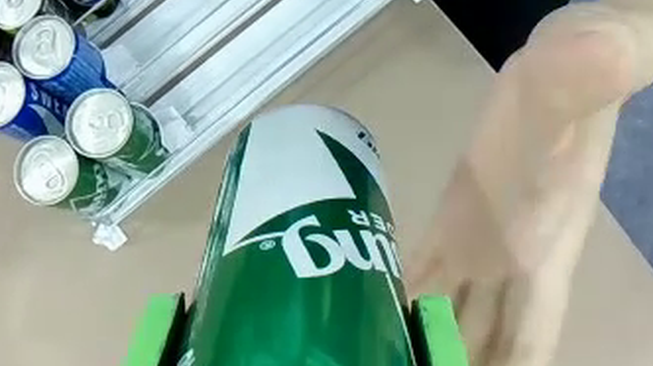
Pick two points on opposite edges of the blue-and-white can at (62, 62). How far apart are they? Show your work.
Physical size ≈ 4.8 cm
Edge pixels: (43, 86), (83, 37)
Apparent size = √((83 - 43)² + (86 - 37)²) = 63 px
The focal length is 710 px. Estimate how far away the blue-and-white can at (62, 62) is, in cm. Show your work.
Depth = focal length × physical size / apparent size = 710 × 4.8 / 63 = 54.1 cm
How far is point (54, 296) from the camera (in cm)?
62.9
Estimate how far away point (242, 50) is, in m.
0.647
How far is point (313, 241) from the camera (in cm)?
14.0
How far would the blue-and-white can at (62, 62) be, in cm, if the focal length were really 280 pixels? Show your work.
Depth = focal length × physical size / apparent size = 280 × 4.8 / 63 = 21.3 cm
